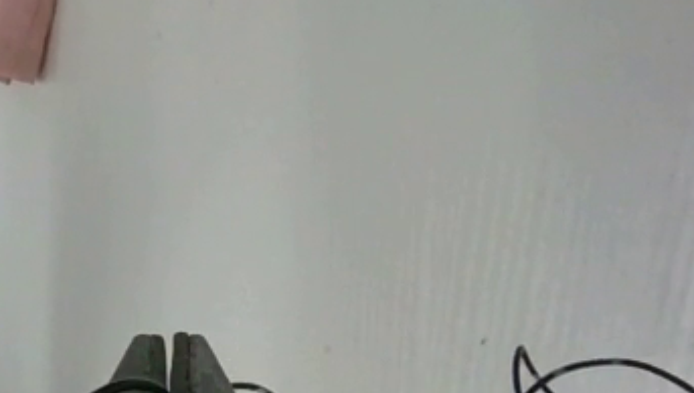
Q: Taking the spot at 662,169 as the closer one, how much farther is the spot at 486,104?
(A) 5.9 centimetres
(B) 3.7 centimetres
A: (B)
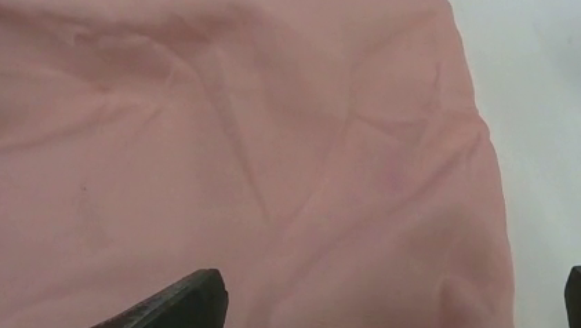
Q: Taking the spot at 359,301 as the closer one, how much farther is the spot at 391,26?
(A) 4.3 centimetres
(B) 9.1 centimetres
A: (A)
